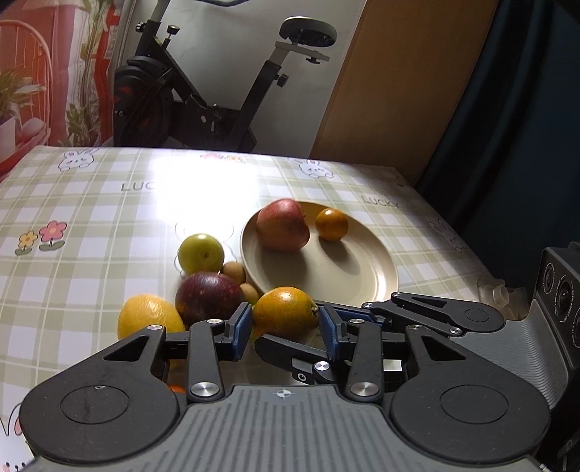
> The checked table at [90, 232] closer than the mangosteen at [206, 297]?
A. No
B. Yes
A
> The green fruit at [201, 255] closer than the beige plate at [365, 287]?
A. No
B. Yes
B
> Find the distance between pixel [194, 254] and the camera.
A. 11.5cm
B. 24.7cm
B
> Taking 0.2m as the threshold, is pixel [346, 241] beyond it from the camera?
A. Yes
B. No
A
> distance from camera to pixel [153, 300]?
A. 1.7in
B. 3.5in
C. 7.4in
C
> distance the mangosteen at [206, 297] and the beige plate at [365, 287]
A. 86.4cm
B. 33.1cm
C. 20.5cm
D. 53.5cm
C
